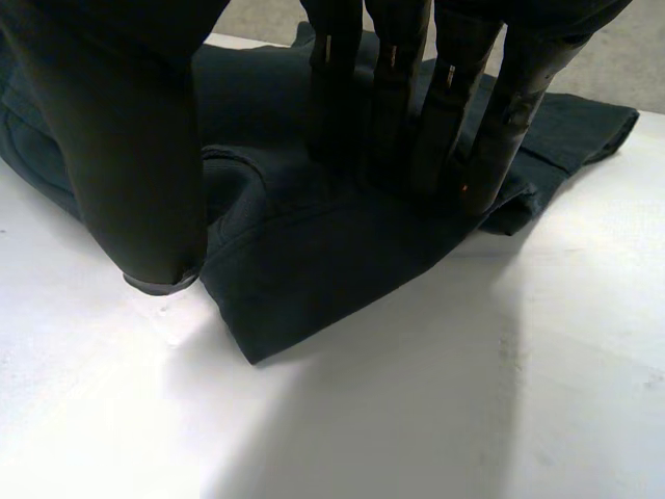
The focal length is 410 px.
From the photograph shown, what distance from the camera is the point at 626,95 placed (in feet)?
1.784

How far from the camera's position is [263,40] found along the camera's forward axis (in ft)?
2.428

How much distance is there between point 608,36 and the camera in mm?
524

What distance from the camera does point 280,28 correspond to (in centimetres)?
71.6

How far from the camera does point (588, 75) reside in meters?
0.552

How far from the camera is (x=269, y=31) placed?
72.7cm
